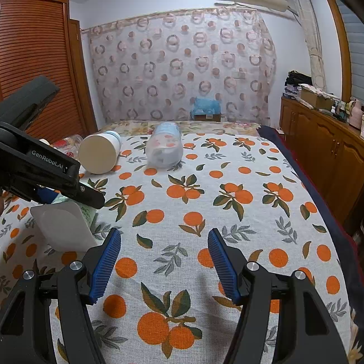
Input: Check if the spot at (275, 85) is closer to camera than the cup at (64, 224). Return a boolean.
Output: false
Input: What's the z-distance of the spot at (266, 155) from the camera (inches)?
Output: about 11.9 in
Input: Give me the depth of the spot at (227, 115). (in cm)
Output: about 198.0 cm
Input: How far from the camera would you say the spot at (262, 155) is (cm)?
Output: about 30.3 cm
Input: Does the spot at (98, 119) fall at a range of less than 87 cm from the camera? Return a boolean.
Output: false
